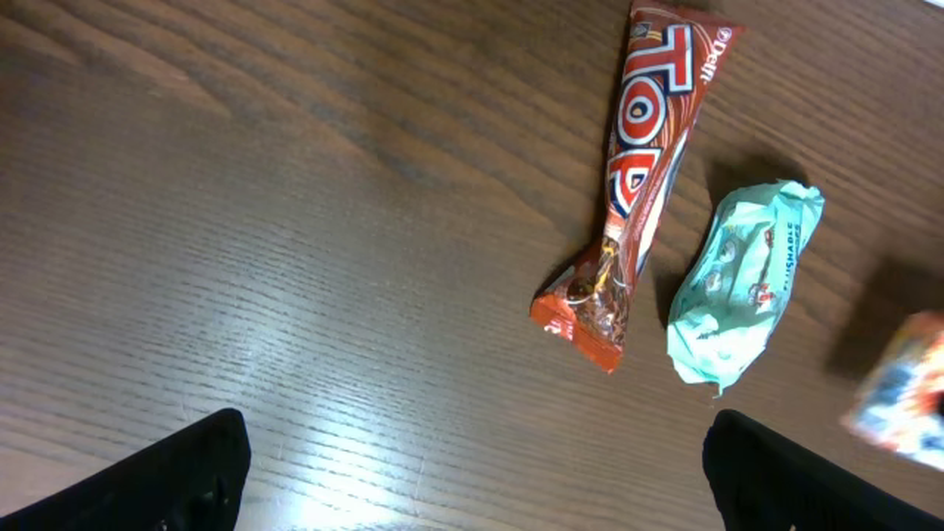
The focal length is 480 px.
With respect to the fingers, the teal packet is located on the right.
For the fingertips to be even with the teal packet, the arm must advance 13.9 centimeters.
